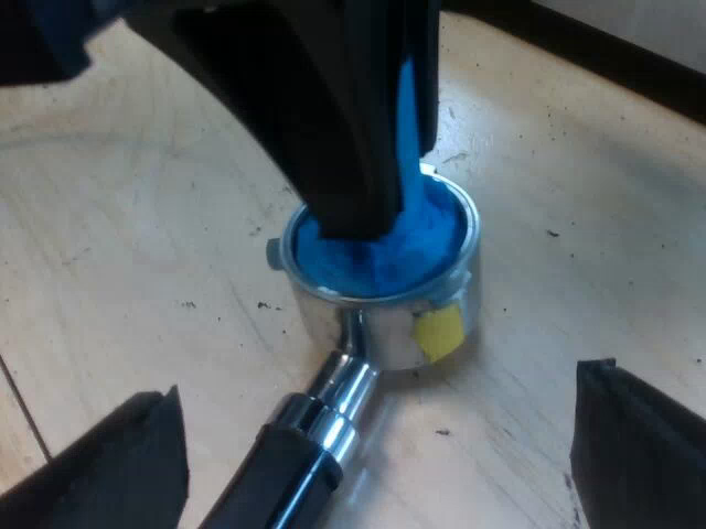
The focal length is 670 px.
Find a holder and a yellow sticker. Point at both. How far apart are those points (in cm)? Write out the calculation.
Holder: pixel (386, 320), depth ≈ 18.2 cm
Yellow sticker: pixel (438, 331), depth ≈ 18.9 cm
Gap in the image plane ≈ 1.5 cm
Depth gap = 18.9 − 18.2 = 0.7 cm
Total distance = √(gap in the image plane² + depth gap²) = √(1.5² + 0.7²) = 1.7 cm
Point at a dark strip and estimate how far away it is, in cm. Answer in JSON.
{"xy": [618, 66], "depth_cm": 28.7}
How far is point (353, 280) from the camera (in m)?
0.183
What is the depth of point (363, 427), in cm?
20.5
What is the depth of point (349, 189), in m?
0.158
